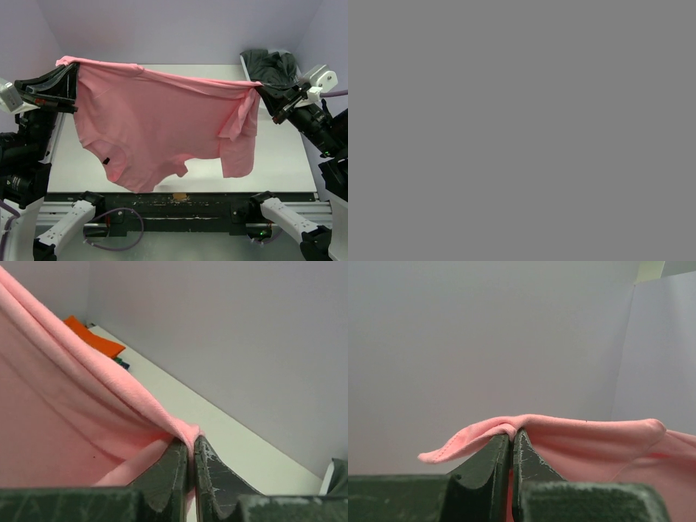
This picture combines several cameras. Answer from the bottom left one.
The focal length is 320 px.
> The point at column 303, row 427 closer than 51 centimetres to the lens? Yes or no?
No.
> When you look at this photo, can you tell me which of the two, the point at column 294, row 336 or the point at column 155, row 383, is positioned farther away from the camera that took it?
The point at column 155, row 383.
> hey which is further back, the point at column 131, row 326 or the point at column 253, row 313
The point at column 131, row 326.
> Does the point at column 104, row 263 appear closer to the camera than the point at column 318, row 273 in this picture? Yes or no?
No.
